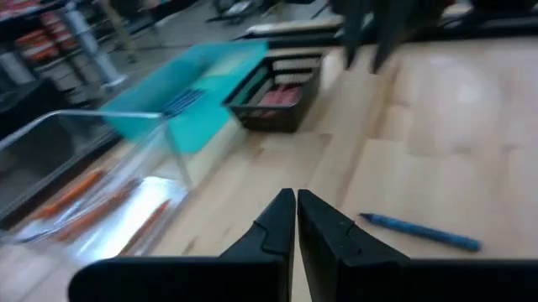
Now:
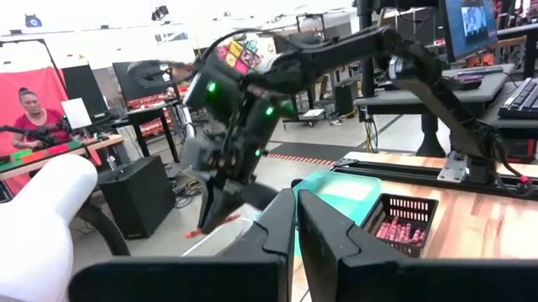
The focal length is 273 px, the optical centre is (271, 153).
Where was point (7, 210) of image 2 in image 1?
out of view
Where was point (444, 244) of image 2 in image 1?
[330, 103]
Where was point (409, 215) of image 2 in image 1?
[296, 77]
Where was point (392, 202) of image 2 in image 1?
[276, 66]
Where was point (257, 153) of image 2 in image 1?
moved
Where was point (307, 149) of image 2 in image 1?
hidden
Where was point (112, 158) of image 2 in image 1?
out of view
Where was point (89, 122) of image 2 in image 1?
out of view
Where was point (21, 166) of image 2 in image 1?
out of view
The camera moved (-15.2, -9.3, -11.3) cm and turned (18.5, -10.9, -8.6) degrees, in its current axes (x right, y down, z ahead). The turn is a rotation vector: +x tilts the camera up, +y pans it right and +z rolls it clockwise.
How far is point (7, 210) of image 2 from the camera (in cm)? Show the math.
Same point in image 1: out of view, so can't triangulate
Depth by eye ≈ 25.9 cm
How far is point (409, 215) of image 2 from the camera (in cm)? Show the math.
Same point in image 1: (296, 77)
Lens distortion: small
Corrected for the turn = (296, 77) rotated by (-18.5, 10.9, 8.6) degrees = (353, 174)
Shift in x = 353 − 409 = -56 px
Pixels from centre = 353 − 271 = 82 px
Depth = (focal length × move right − pixels from centre × move ahead) / shift = (273 × (-15.2) − 82 × (-11.3)) / (-56) = (-4149.6 − (-926.6)) / (-56) = -3223 / (-56) = 57.6 cm
